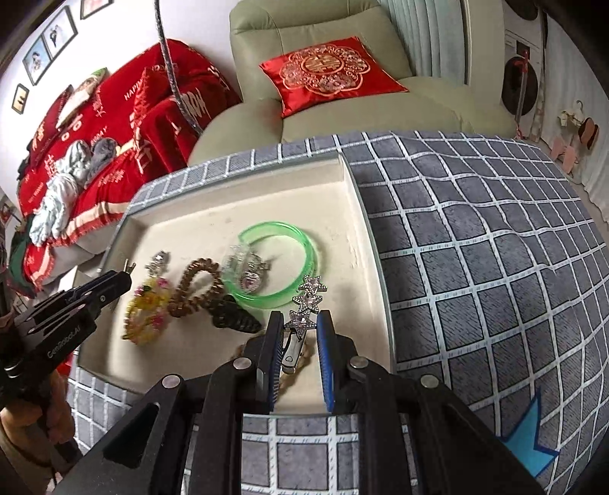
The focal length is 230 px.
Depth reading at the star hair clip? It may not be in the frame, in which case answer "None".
135 mm.
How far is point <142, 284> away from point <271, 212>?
164 mm.
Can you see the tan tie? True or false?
False.
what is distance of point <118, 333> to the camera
190 mm.
